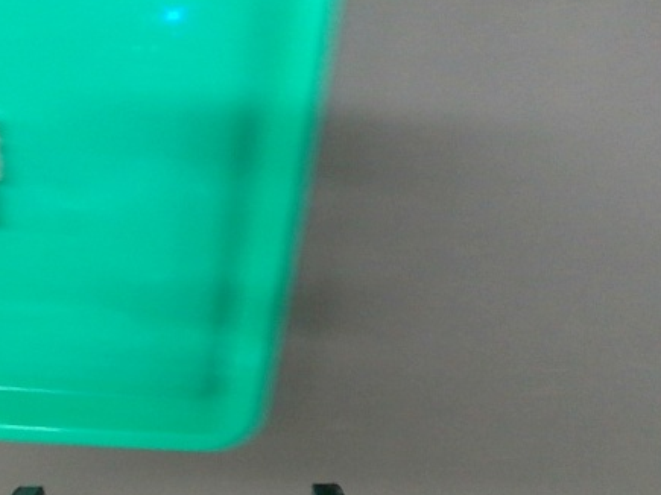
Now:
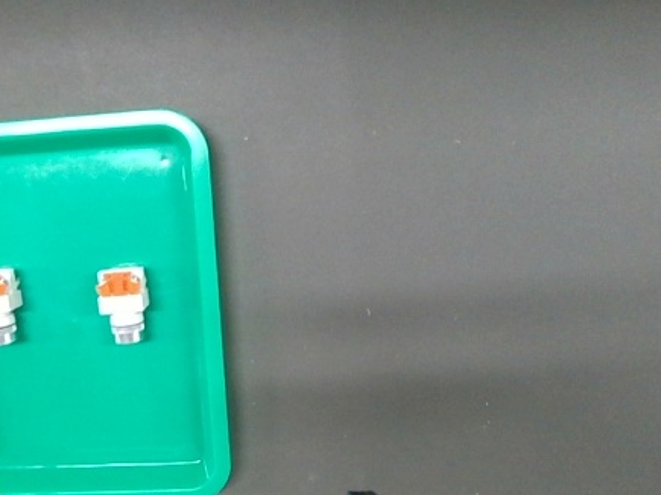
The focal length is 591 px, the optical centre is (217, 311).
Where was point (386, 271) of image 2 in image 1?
[510, 198]
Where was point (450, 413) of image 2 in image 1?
[521, 372]
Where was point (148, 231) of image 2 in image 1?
[204, 91]
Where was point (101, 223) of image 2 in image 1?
[132, 67]
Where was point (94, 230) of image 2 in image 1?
[121, 75]
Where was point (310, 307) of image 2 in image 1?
[402, 231]
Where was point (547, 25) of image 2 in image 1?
out of view
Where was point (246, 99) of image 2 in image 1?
out of view
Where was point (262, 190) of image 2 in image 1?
[383, 57]
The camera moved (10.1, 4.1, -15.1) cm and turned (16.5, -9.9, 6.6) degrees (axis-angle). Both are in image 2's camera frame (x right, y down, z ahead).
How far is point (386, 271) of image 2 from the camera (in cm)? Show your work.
Same point in image 1: (510, 198)
Lens distortion: small
With the camera's turn undone = (510, 198) rotated by (-16.5, 9.9, -6.6) degrees = (635, 325)
Parallax in x = 635 − 386 = 249 px
Pixels from centre = 635 − 217 = 418 px
Depth = (focal length × move right − pixels from centre × move ahead) ÷ parallax = (591 × 10.1 − 418 × (-15.1)) ÷ 249 = (5969.1 − (-6311.8)) ÷ 249 = 12280.9 ÷ 249 = 49.3 cm
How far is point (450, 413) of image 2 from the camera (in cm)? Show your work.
Same point in image 1: (521, 372)
Lens distortion: small
With the camera's turn undone = (521, 372) rotated by (-16.5, 9.9, -6.6) degrees = (711, 523)
Parallax in x = 711 − 450 = 261 px
Pixels from centre = 711 − 217 = 494 px
Depth = (focal length × move right − pixels from centre × move ahead) ÷ parallax = (591 × 10.1 − 494 × (-15.1)) ÷ 261 = (5969.1 − (-7459.4)) ÷ 261 = 13428.5 ÷ 261 = 51.5 cm
